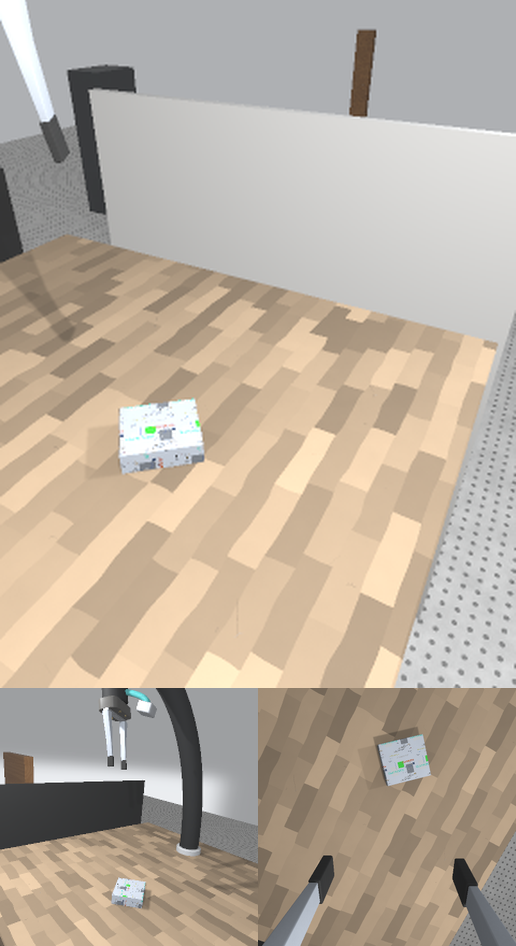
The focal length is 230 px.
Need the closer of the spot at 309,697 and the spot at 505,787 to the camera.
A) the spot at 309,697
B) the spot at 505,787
A

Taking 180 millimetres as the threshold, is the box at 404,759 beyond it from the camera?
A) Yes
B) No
A

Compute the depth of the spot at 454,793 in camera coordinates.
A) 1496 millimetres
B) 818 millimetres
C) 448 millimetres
C

